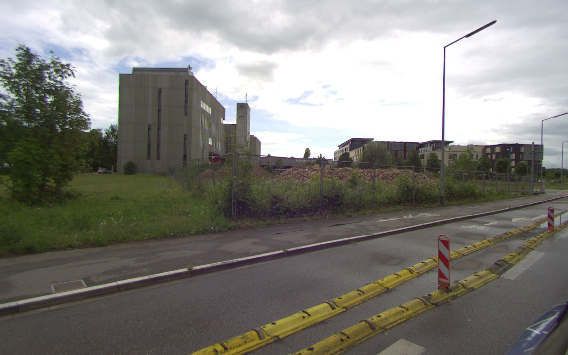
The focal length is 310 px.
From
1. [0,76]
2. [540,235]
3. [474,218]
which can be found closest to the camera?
[540,235]

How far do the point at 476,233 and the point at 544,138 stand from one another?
1442 inches

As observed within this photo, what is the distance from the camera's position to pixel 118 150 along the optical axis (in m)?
75.0

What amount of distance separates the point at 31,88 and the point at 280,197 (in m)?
9.75

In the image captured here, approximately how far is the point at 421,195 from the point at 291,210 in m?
8.86

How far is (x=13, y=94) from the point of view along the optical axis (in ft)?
33.4

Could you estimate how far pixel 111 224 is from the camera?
7497 millimetres

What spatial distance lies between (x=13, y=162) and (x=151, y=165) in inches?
2738

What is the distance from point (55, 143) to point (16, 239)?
6.39 meters

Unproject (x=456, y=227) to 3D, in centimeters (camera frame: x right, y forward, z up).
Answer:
(556, 1010, -157)

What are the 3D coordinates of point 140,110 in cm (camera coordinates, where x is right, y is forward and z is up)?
(-3414, 7473, 1529)

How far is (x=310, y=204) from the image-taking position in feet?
34.8

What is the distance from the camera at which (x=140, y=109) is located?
74.7 meters

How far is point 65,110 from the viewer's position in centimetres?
1154

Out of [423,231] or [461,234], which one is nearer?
[461,234]

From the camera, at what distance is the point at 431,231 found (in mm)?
9443

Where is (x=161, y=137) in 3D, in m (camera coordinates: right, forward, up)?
(-29.30, 74.72, 9.28)

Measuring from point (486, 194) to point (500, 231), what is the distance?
15.0 meters

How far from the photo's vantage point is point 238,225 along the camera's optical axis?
830 cm

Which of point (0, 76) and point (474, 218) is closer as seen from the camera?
point (0, 76)

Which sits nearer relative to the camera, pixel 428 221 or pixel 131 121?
pixel 428 221

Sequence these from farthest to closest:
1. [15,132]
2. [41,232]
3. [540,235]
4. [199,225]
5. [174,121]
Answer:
[174,121] > [15,132] > [540,235] > [199,225] > [41,232]

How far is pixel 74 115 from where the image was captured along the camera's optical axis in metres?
11.4
